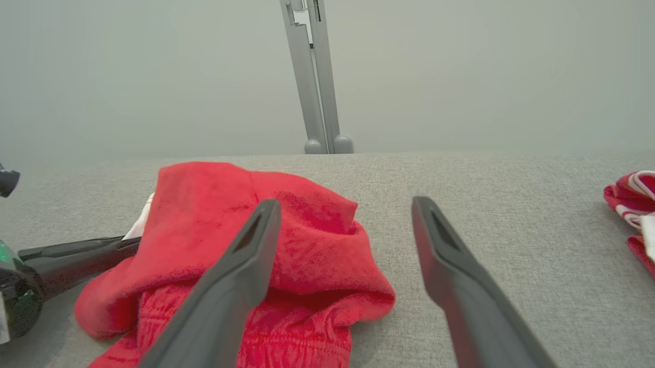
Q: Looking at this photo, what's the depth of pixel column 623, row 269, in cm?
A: 19.6 cm.
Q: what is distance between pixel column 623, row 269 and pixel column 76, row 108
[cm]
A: 101.9 cm.
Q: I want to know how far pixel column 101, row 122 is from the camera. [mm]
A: 803 mm.
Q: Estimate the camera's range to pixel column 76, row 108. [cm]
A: 79.3 cm.
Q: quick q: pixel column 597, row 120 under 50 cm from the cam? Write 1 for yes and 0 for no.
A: 0
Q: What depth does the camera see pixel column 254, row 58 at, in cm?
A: 64.9 cm.
